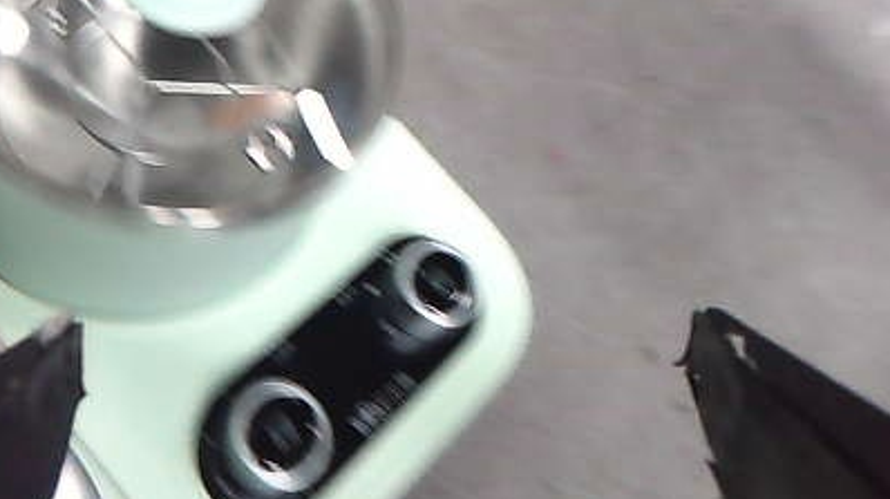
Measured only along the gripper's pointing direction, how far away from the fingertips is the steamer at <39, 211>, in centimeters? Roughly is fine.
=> 16 cm
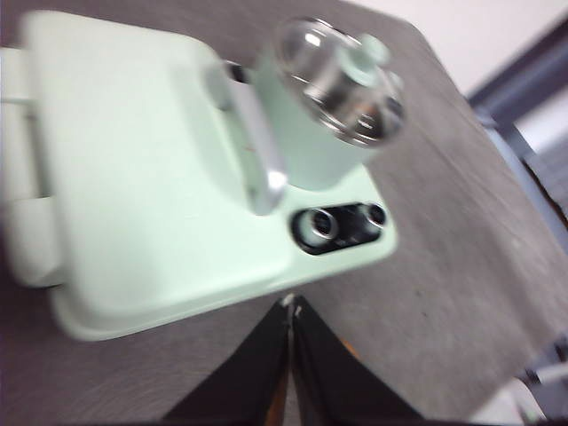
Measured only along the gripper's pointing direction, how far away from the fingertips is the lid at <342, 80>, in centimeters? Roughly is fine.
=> 29 cm
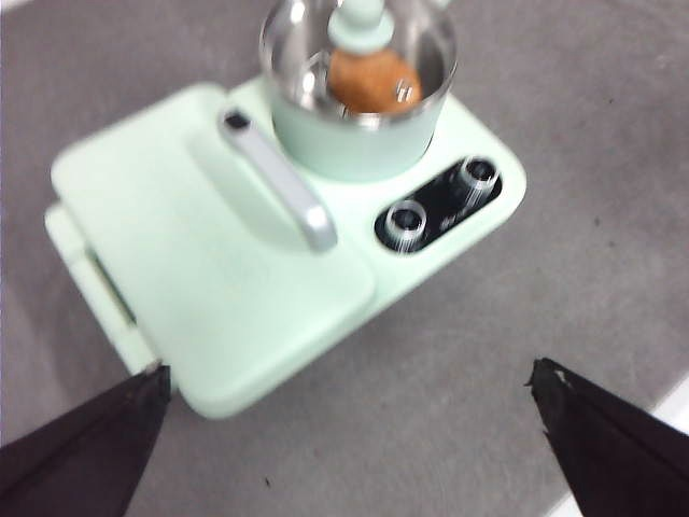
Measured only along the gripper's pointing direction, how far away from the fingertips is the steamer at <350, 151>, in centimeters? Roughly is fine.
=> 29 cm
